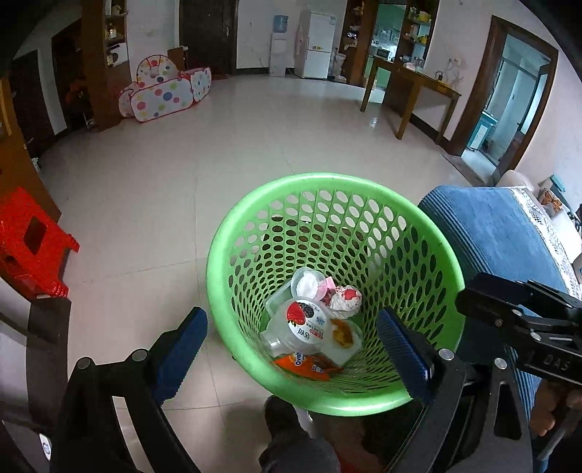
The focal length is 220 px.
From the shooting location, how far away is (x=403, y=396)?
131mm

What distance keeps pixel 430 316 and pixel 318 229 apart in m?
0.205

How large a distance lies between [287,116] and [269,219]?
210.2 cm

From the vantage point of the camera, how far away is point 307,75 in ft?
10.537

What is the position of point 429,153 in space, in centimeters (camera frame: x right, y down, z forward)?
(148.1, -101.5, 192.0)

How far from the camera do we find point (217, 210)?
1127mm

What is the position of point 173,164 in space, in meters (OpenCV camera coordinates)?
(-0.832, -0.595, 1.352)

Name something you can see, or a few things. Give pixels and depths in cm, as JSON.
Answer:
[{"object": "green perforated basket", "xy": [218, 255], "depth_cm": 19.1}, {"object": "white round tub", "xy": [309, 284], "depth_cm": 38.6}, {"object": "spotted play tent", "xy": [164, 91], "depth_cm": 170.5}, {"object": "orange packet", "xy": [306, 364], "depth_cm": 30.0}, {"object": "strawberry yogurt cup", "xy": [304, 320], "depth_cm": 32.8}, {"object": "brown-orange peel", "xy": [342, 333], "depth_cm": 34.0}]

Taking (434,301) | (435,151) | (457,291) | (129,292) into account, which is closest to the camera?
(457,291)

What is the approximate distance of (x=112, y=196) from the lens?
3.713ft

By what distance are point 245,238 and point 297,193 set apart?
0.088m

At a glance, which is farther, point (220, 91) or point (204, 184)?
point (220, 91)

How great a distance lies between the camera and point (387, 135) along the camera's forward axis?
198.8cm

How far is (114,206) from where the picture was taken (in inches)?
42.45

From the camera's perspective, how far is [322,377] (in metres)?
0.277

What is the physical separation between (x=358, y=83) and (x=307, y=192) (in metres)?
4.546

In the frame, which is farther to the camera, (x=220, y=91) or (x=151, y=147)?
(x=220, y=91)

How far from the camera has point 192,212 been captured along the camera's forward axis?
109.9cm
